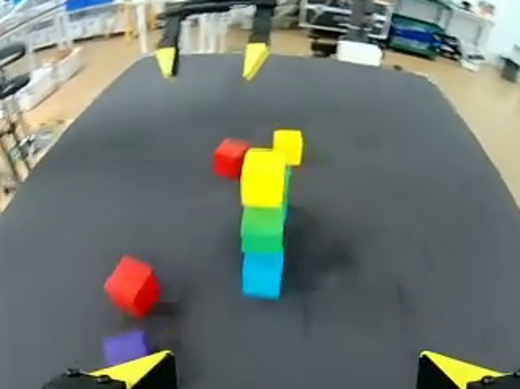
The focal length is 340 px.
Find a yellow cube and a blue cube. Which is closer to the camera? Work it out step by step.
Yellow cube: pixel (264, 171), depth ≈ 23.2 cm
Blue cube: pixel (261, 268), depth ≈ 25.5 cm
Comparison: 23.2 < 25.5
Closer: yellow cube
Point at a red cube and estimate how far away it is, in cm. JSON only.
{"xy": [131, 287], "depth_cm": 22.2}
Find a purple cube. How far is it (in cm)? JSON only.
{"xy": [125, 347], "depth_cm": 19.1}
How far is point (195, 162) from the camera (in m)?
0.37
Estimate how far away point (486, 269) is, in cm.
31.3
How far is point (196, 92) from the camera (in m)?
0.50
